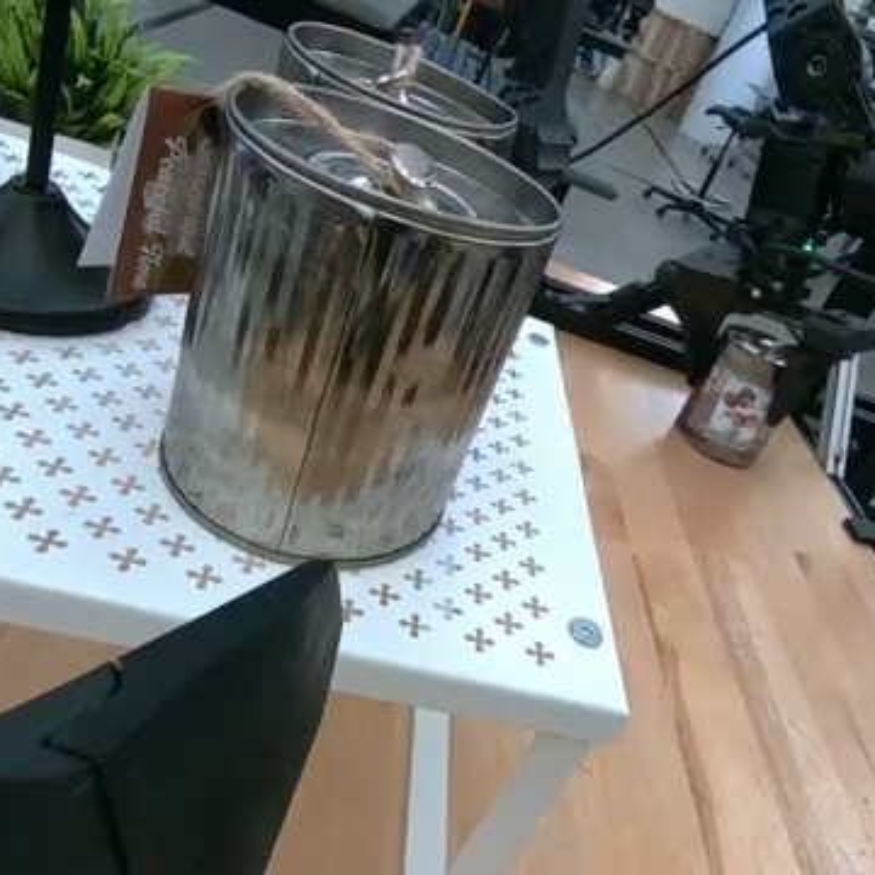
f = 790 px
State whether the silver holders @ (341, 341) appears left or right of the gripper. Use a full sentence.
To center on the silver holders @ (341, 341), the arm must translate left.
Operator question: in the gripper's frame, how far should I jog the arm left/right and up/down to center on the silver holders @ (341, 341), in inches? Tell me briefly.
You'd move 2.0 inches left and 0.9 inches up.
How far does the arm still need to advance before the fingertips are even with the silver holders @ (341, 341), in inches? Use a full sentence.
The silver holders @ (341, 341) lies ahead of the gripper tips, along the gripper axis, by 2.3 inches.
